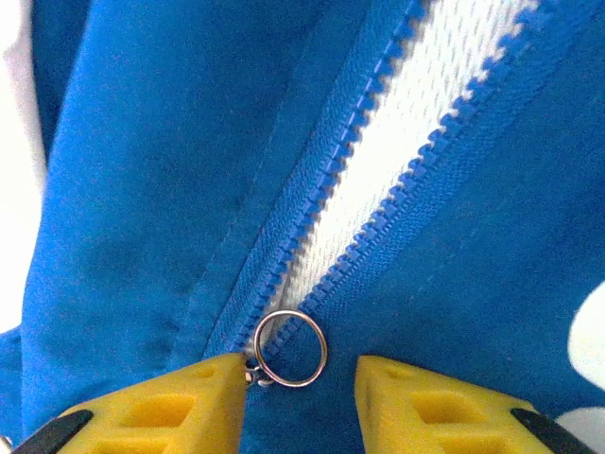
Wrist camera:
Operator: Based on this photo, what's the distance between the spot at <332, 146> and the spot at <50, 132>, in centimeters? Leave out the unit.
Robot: 6.4
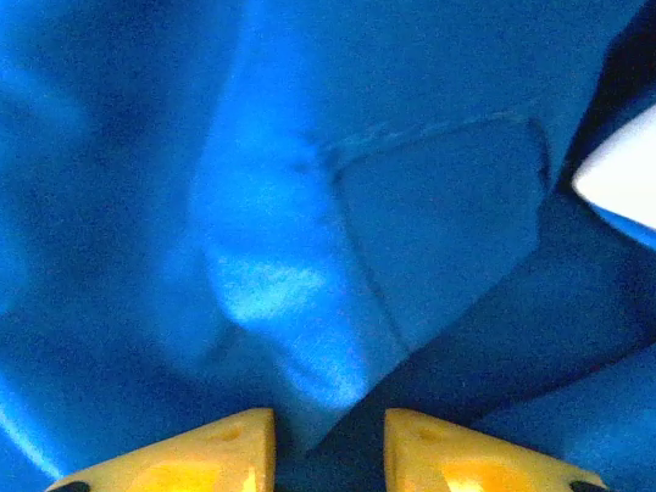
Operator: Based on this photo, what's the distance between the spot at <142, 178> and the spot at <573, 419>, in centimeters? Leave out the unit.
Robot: 8.6
